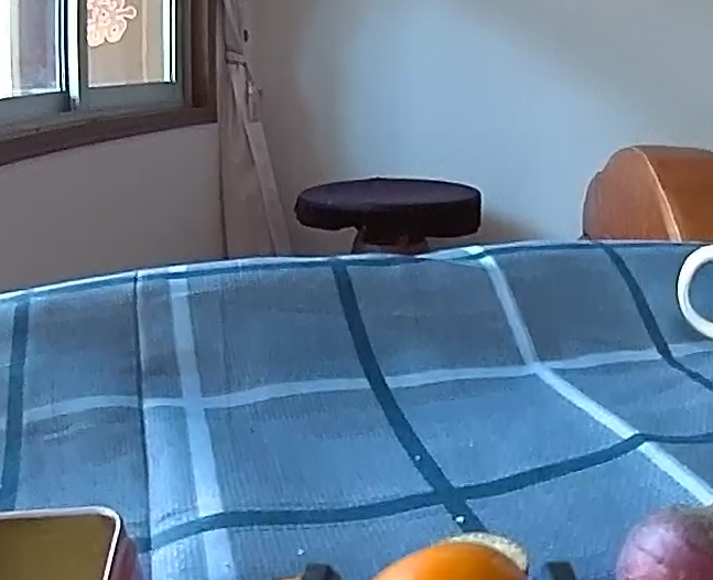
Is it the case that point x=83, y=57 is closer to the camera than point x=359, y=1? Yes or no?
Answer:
Yes
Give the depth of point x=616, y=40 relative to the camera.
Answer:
2.20 m
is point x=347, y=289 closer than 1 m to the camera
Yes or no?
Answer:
Yes
